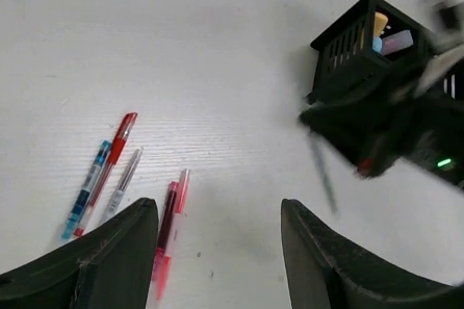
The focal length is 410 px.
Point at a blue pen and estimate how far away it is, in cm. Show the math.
Pixel: (104, 150)
Endpoints: (64, 239), (108, 142)
Size in the image = sqrt((108 - 64)^2 + (239 - 142)^2) = 107 px
Actual size ≈ 11.0 cm
Depth = focal length * actual size / size in the image = 410 * 11.0 / 107 = 42.1 cm
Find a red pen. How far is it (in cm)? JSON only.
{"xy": [130, 119], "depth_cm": 45.6}
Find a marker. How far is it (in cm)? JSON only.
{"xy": [119, 195], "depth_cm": 42.9}
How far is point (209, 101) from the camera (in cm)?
51.4
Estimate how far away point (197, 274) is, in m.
0.446
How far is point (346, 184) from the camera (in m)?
0.576
